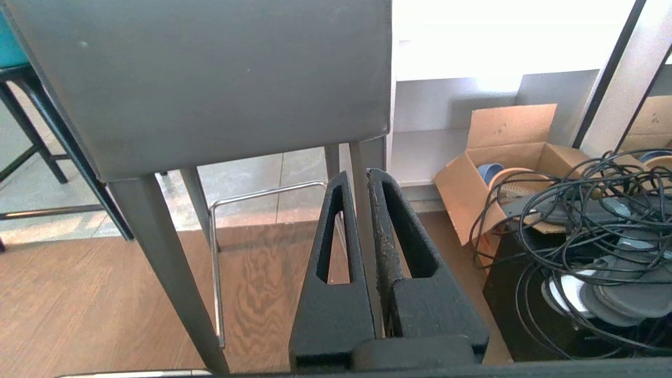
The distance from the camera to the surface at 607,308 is 51.5 cm.
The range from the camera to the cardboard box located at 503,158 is 100.3 cm.
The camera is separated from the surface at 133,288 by 94.4 cm.
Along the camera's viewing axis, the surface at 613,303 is 50.2 cm out.
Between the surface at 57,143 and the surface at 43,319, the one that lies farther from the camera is the surface at 57,143.
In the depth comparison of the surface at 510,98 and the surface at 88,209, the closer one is the surface at 88,209.
